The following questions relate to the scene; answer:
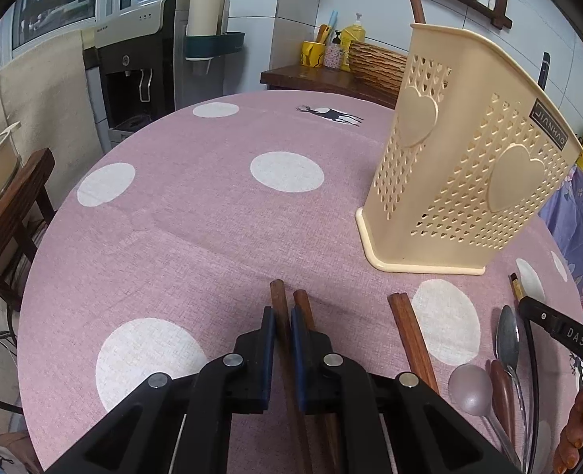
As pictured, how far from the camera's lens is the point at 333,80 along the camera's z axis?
23.38 inches

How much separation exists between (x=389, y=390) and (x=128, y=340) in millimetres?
129

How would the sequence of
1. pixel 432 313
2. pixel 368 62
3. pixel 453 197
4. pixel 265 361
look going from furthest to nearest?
1. pixel 368 62
2. pixel 432 313
3. pixel 453 197
4. pixel 265 361

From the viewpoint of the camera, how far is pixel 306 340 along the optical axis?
0.085 meters

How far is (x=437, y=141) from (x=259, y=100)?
13.97 inches

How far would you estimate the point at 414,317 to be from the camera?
0.442ft

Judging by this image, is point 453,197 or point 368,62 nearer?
point 453,197

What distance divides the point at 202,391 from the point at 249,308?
75 millimetres

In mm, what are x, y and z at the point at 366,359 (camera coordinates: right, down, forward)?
(42, 67, 118)

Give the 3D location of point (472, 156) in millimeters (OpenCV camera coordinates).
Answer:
(88, -41, 89)

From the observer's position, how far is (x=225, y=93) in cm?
72.2

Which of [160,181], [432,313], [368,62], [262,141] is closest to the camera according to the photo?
[432,313]

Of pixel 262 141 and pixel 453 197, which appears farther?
pixel 262 141

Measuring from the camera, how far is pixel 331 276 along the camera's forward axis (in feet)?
0.500

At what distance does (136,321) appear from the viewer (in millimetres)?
112

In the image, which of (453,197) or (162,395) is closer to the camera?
(162,395)

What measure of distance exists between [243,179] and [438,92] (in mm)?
166

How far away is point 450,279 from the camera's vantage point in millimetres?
165

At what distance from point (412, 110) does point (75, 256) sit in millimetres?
244

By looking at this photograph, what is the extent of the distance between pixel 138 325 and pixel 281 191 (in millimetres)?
149

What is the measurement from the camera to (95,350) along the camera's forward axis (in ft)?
0.307

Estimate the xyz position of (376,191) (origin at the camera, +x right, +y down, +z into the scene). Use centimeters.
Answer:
(6.1, -3.3, 16.5)

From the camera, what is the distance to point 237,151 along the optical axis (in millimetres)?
239
